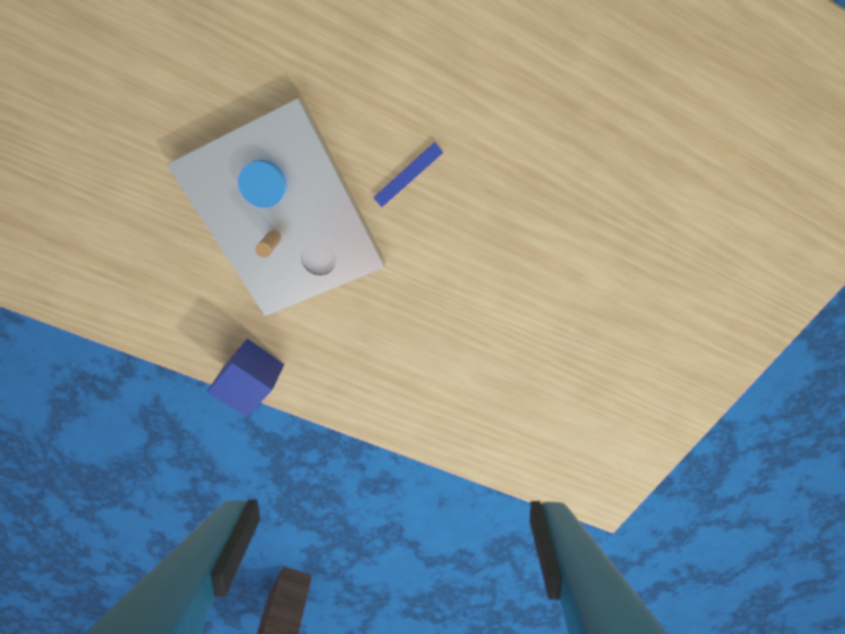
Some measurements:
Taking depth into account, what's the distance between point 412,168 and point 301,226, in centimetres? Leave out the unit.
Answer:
10
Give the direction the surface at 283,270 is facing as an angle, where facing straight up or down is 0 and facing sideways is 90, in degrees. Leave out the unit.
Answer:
0
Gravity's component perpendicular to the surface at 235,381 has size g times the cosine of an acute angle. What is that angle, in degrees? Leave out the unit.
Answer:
0
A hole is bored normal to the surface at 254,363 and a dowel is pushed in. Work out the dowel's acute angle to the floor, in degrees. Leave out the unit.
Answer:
0
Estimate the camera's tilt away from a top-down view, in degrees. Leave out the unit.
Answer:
28
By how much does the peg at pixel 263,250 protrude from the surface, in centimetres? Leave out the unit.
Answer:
3
